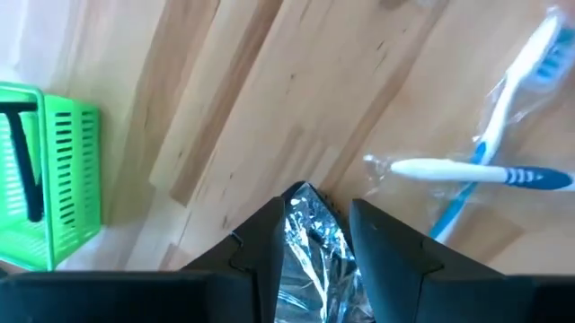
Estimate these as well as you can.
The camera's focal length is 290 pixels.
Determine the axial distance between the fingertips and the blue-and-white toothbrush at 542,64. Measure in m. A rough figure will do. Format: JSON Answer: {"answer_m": 0.08}
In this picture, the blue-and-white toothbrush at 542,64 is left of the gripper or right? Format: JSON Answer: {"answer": "right"}
